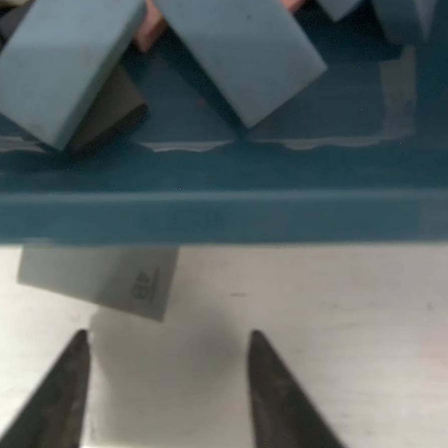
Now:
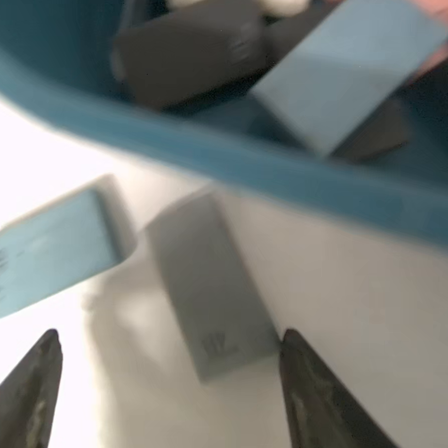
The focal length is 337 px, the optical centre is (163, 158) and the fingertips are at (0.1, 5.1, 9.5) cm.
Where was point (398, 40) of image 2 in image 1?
[99, 12]
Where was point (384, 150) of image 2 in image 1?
[121, 117]
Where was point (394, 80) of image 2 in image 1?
[101, 53]
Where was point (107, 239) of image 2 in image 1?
out of view
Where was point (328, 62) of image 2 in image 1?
[42, 49]
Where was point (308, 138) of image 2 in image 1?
[34, 133]
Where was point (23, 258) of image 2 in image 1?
out of view
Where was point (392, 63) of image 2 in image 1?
[97, 36]
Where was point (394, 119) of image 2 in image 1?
[125, 85]
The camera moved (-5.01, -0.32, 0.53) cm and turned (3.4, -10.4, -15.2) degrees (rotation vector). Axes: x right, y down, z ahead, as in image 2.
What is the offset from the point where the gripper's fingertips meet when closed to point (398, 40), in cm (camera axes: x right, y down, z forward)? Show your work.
In image 1: (99, 12)
Lens distortion: small
Without the rotation = (99, 12) rotated by (-3.4, 10.4, 15.2) degrees = (197, 33)
Parallax in x = 197 - 398 = -201 px
Pixels from centre = 197 - 163 = 34 px
Depth = (focal length · move right - pixels from centre · move ahead) / parallax = (337 · (-5.01) - 34 · 0.53) / (-201) = (-1688.37 - 18.02) / (-201) = -1706.39 / (-201) = 8.5 cm
Right of the camera ≈ 5.9 cm
Down from the camera ≈ -2.8 cm
From the fingertips = (right, down, depth) - fingertips = (5.9, -2.8, 8.5) - (0.1, 5.1, 9.5) = (5.8, -7.9, -1.0) cm
Between the fingers? no
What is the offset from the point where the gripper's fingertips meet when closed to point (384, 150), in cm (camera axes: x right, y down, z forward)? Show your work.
In image 1: (121, 117)
Lens distortion: small
Without the rotation = (121, 117) rotated by (-3.4, 10.4, 15.2) degrees = (191, 136)
Parallax in x = 191 - 384 = -193 px
Pixels from centre = 191 - 163 = 28 px
Depth = (focal length · move right - pixels from centre · move ahead) / parallax = (337 · (-5.01) - 28 · 0.53) / (-193) = (-1688.37 - 14.84) / (-193) = -1703.21 / (-193) = 8.8 cm
Right of the camera = (x - centre x) · depth / focal length = (384 - 163) · 8.8 / 337 = 5.8 cm
Down from the camera = (y - centre y) · depth / focal length = (150 - 158) · 8.8 / 337 = -0.2 cm
From the fingertips = (right, down, depth) - fingertips = (5.8, -0.2, 8.8) - (0.1, 5.1, 9.5) = (5.7, -5.3, -0.7) cm
Between the fingers? no
